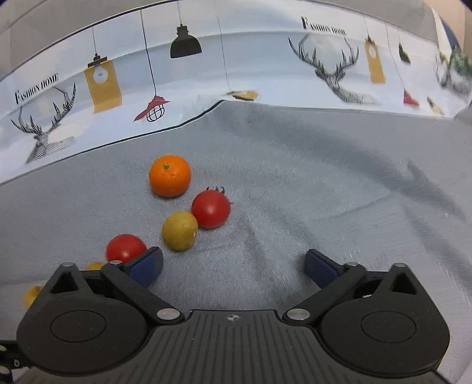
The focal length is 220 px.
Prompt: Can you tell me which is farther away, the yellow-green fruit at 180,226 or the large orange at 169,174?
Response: large orange

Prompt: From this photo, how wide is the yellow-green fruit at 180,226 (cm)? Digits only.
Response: 2.4

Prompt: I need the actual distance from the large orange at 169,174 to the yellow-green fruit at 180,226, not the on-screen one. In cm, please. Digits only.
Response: 5.5

